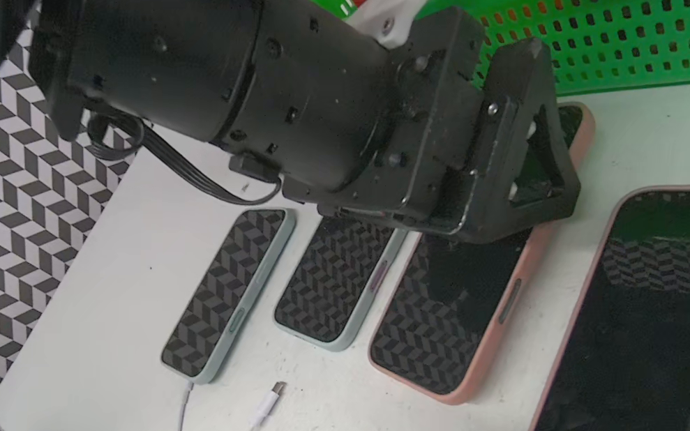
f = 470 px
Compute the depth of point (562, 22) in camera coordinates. Approximately 10.3 in
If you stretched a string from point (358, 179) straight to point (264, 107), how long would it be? Approximately 1.9 in
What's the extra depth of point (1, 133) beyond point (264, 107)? Approximately 15.3 in
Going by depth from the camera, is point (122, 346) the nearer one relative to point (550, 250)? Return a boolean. False
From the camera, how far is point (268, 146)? Approximately 6.7 in
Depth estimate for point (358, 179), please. Approximately 7.4 in
